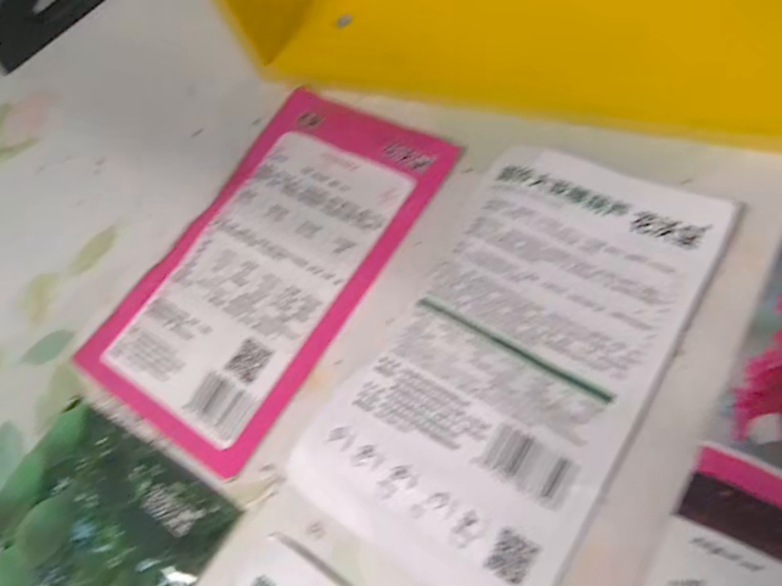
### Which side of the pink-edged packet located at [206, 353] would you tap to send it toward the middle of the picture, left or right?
left

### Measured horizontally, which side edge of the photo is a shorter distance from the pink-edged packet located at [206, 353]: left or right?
left

